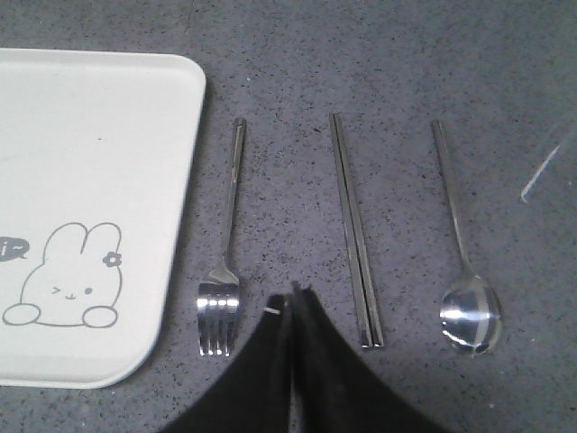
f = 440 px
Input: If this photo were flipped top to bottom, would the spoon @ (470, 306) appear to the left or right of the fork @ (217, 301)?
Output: Right
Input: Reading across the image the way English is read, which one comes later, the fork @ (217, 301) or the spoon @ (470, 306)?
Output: The spoon
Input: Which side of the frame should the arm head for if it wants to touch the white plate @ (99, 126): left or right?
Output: Left
